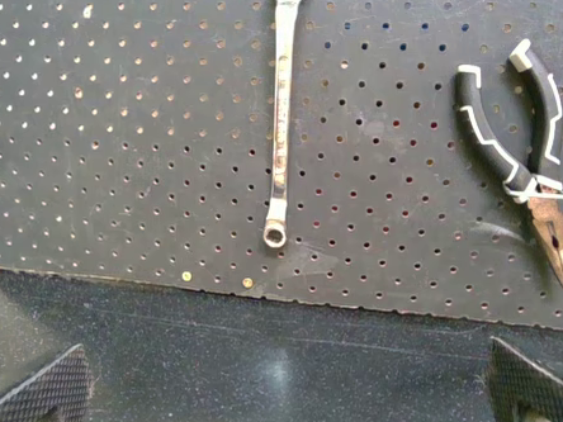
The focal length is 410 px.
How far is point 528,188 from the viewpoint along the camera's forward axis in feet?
0.921

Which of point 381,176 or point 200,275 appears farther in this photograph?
point 200,275

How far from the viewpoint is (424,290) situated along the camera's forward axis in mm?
318

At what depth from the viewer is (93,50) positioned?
0.312 meters

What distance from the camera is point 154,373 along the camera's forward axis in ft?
0.899

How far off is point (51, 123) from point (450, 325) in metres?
0.356

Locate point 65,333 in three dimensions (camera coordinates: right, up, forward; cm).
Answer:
(-16.2, -9.2, 30.4)

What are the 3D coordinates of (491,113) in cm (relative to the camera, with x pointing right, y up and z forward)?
(14.3, 6.7, 28.1)

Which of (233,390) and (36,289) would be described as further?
(36,289)

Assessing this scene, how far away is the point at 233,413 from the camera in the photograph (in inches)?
9.78

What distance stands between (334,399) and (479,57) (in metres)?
0.242

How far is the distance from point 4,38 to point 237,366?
0.311 metres

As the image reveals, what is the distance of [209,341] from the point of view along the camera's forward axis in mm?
300

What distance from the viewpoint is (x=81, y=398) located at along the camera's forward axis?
0.097 m

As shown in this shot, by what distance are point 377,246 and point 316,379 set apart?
108 millimetres

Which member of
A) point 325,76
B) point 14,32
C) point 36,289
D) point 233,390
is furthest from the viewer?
point 36,289

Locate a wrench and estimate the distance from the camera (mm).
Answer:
(283, 112), 293 mm

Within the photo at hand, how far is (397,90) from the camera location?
287 mm
